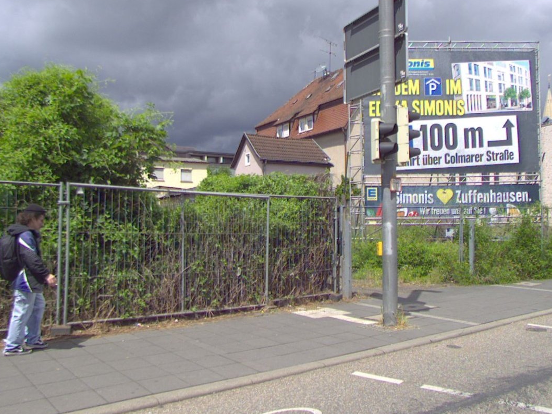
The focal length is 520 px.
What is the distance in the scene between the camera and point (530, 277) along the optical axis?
14385mm

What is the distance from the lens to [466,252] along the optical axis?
1398 centimetres

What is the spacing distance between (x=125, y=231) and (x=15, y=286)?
76.7 inches

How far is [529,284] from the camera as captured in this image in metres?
12.6

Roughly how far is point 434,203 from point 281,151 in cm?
1347

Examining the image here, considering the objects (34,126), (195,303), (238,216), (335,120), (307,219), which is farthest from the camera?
(335,120)

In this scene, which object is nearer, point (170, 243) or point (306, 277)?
point (170, 243)

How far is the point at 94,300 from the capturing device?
23.4ft

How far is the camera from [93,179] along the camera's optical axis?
24.6 ft

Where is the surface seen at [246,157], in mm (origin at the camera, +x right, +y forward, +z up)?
(-1759, 30396, 2771)

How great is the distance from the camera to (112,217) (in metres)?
8.12

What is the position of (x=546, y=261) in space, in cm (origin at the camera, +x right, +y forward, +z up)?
(748, 1459, -145)

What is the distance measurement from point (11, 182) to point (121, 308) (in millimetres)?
2228

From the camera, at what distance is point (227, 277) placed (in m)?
8.47

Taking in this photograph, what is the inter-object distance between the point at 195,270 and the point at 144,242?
0.91 m

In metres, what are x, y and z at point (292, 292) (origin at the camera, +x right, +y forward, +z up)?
(0.29, 9.57, -1.53)

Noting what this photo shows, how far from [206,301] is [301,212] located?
2650 millimetres

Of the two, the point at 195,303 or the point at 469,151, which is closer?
the point at 195,303

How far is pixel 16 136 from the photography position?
24.7 feet

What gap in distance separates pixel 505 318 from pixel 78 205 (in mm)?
6783

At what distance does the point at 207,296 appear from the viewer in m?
8.17

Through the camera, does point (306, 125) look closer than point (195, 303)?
No

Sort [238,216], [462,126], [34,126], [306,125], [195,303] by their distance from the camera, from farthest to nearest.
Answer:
[306,125]
[462,126]
[238,216]
[195,303]
[34,126]
